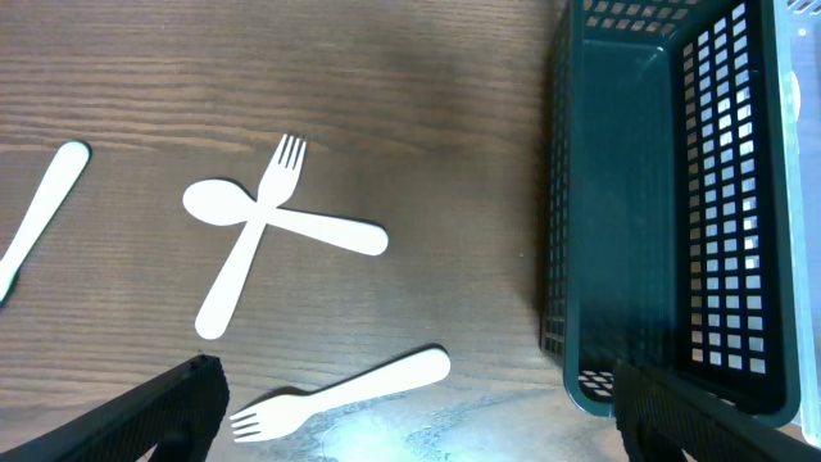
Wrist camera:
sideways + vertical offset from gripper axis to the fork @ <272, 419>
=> 99 millimeters left and 175 millimeters down
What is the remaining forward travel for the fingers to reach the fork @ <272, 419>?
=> 134 millimeters
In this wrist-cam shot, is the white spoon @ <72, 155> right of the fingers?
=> No
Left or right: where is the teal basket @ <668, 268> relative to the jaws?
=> Right
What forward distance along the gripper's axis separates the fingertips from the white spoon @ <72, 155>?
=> 241 millimeters
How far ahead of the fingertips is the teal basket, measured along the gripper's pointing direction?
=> 204 millimeters
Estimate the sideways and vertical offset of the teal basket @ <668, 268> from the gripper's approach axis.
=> 197 millimeters right and 93 millimeters down
